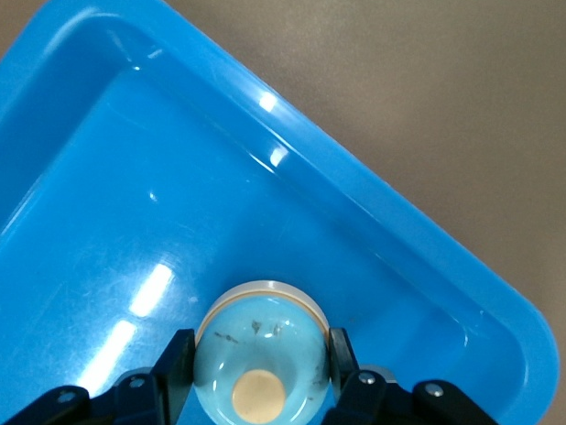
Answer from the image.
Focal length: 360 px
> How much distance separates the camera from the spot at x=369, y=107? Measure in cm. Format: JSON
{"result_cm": 17.2}
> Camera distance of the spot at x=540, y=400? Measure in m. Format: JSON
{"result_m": 0.146}
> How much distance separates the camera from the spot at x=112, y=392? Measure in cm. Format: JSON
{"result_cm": 11.4}
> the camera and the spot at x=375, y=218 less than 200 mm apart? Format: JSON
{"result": true}
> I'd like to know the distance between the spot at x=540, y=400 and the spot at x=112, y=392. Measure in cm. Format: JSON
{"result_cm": 16.8}
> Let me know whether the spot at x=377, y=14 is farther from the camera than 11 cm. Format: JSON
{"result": true}
